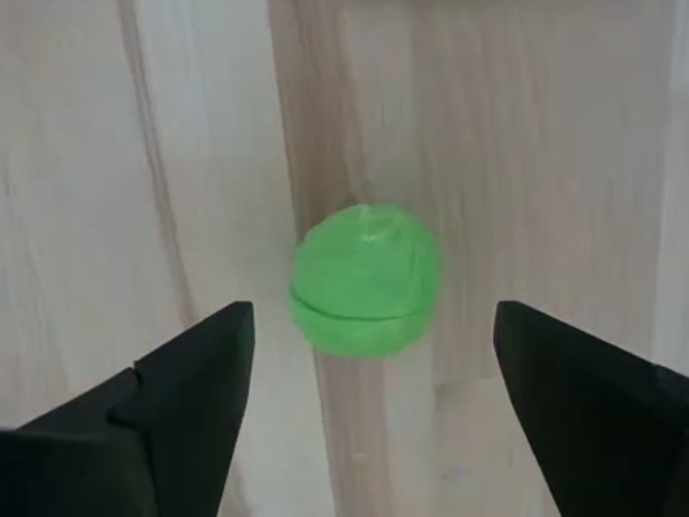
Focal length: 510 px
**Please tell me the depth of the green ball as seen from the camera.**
I'd estimate 145 mm.

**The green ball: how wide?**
roughly 44 mm

